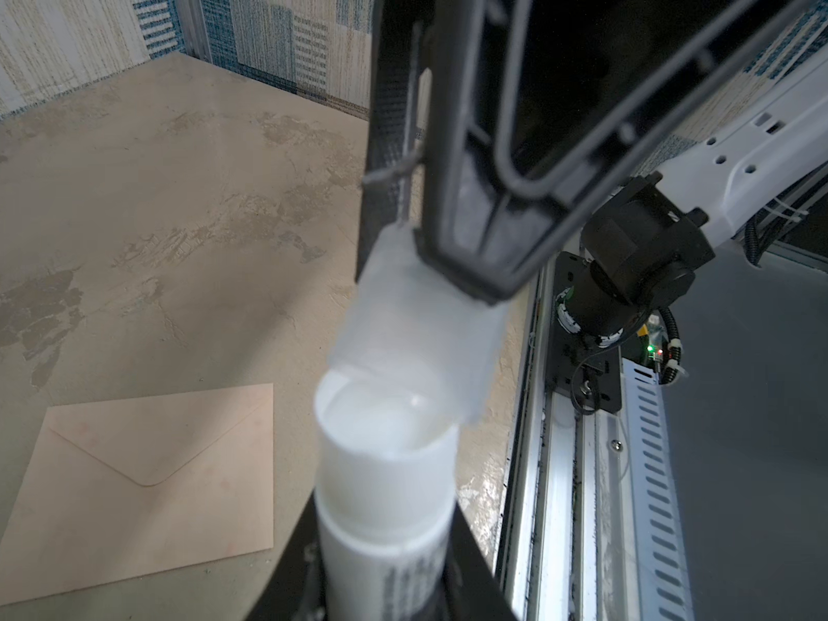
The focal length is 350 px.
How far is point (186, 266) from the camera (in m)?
0.361
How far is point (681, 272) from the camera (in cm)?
26.8
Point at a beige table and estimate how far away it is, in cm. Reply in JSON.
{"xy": [121, 188], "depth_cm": 41.6}
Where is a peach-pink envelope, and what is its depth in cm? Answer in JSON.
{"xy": [137, 485], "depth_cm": 24.3}
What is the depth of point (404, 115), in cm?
7.7
